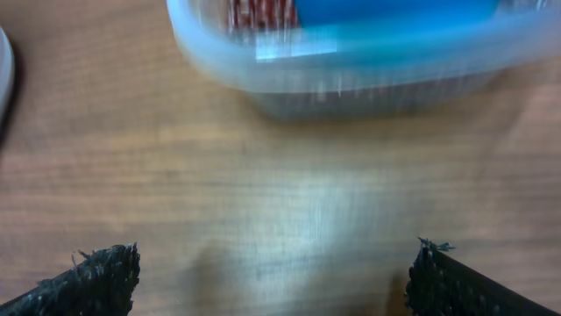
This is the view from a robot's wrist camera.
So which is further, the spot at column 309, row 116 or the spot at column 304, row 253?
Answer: spot at column 309, row 116
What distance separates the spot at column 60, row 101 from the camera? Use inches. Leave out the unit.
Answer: 7.5
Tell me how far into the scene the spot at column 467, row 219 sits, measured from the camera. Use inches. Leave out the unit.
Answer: 5.2
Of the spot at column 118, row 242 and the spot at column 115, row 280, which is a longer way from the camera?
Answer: spot at column 118, row 242
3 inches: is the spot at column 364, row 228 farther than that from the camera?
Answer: yes
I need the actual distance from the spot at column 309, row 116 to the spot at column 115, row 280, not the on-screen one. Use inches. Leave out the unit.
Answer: 4.6
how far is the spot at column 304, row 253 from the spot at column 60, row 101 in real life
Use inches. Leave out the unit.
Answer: 7.4
